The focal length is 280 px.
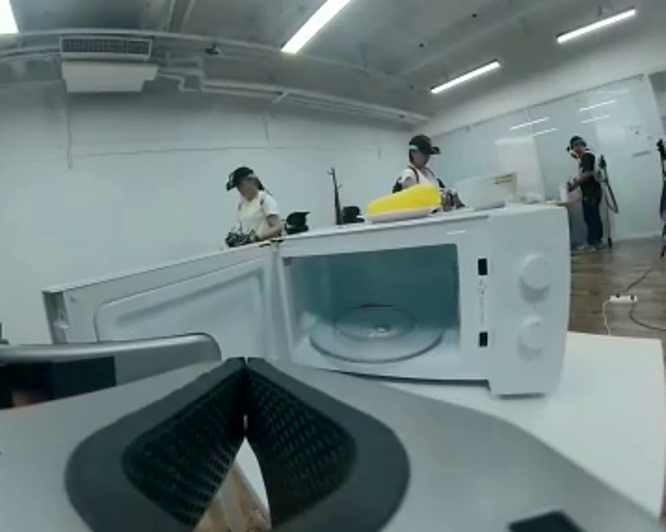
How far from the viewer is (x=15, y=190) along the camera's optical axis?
5.050 ft

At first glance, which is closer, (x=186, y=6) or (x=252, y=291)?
(x=252, y=291)

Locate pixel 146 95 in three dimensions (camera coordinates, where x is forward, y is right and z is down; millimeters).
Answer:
(2351, -2038, -1956)

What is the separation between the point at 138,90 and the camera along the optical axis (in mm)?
2204

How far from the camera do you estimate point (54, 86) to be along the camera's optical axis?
1646 millimetres

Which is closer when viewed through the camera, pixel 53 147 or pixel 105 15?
pixel 105 15

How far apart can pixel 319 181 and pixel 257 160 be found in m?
0.968

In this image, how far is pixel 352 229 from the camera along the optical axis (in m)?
0.439

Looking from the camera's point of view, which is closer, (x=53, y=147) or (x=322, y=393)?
(x=322, y=393)

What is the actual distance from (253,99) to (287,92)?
48.2 cm

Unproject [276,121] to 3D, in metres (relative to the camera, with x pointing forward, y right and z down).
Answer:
(3.467, -0.695, -1.959)

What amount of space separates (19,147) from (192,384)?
3.529m

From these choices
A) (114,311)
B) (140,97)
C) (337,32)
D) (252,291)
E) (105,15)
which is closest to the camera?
(114,311)

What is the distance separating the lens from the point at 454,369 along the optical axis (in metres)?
0.421

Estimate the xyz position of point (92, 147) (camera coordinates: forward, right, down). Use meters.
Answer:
(2.034, -2.444, -1.213)

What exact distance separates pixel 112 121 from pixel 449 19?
4398mm

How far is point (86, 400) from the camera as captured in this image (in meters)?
0.057

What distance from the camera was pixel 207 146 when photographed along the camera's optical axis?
2879mm

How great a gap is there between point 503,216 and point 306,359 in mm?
377

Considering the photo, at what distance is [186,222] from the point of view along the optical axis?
2.785m

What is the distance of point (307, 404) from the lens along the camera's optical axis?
0.080 meters

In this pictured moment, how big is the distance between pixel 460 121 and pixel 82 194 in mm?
5719

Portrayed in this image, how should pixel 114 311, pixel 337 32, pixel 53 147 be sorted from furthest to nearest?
pixel 337 32
pixel 53 147
pixel 114 311
